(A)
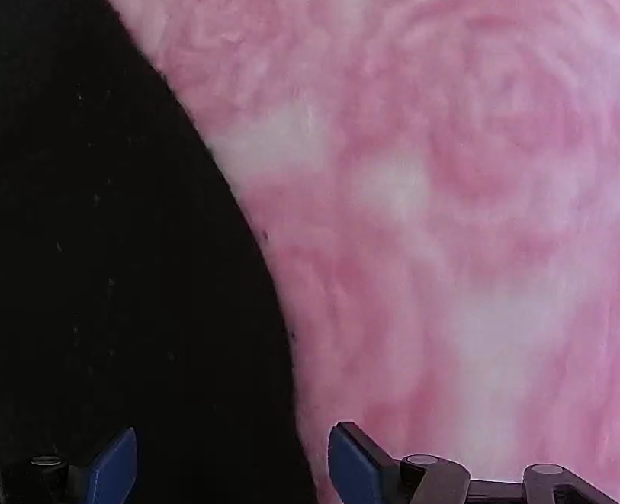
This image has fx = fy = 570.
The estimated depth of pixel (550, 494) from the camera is 3.2 in.
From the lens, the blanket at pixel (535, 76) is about 7.7 in away.
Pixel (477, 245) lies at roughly 7.3 in from the camera.
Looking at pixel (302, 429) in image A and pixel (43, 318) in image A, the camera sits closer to pixel (302, 429) in image A.
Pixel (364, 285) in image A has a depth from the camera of 7.6 in.
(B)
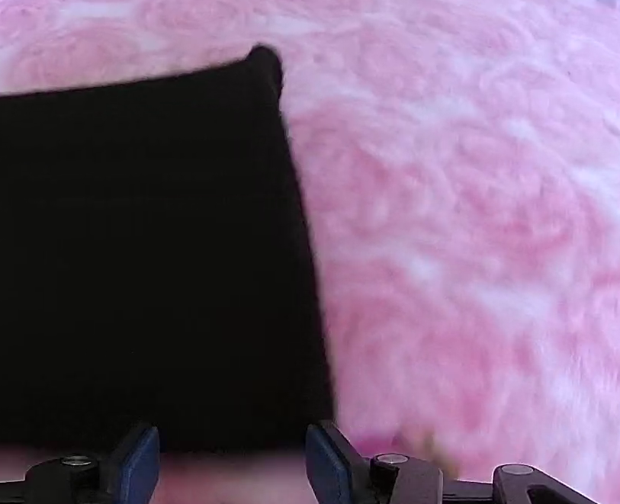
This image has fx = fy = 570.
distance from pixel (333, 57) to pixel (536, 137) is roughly 6.4 in
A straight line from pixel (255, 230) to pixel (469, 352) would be 3.9 in long.
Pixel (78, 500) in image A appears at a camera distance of 3.2 in.
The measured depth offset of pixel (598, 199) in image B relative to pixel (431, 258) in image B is 1.9 in.
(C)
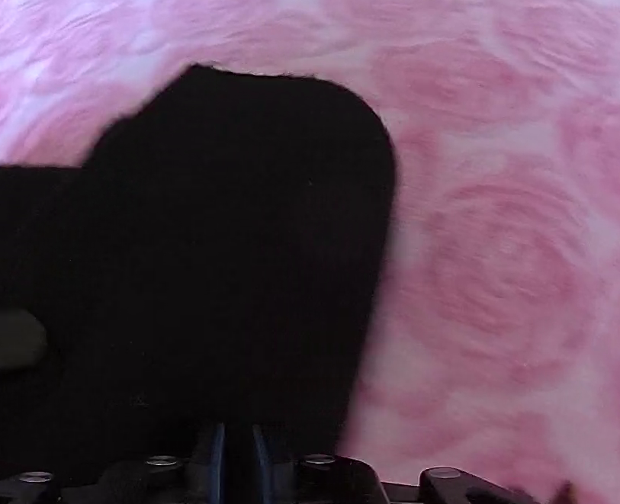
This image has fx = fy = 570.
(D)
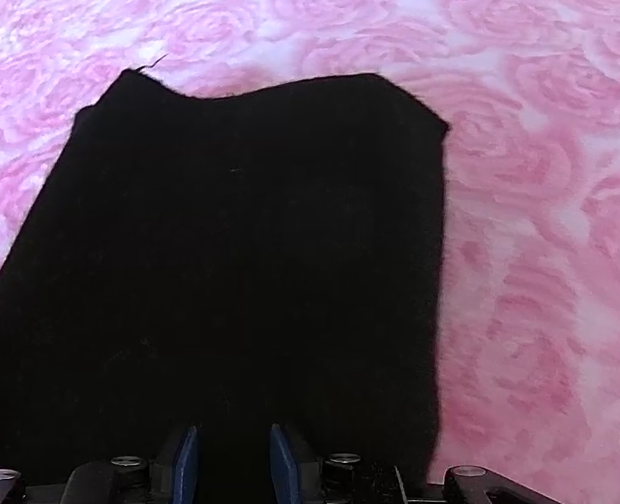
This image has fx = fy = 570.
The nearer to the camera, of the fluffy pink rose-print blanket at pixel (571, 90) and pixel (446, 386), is pixel (446, 386).
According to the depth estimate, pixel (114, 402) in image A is 8.1 in from the camera.
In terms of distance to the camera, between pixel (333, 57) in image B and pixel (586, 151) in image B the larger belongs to pixel (333, 57) in image B.
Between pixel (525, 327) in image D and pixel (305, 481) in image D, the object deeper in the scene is pixel (525, 327) in image D.
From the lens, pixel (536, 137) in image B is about 13.8 in away.
